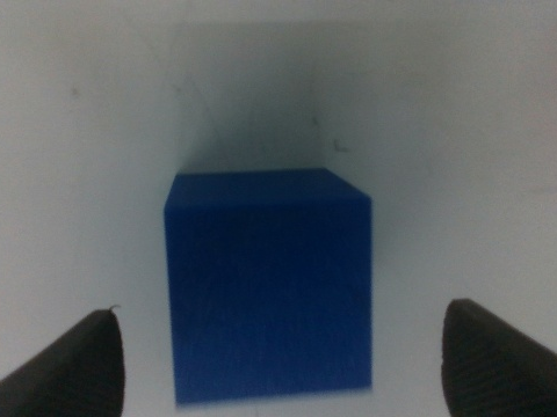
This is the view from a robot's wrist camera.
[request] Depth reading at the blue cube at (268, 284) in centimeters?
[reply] 11.7 cm
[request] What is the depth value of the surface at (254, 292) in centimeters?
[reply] 11.7 cm
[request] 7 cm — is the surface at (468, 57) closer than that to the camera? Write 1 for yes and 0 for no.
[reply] 0
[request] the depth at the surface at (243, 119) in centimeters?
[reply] 16.1 cm
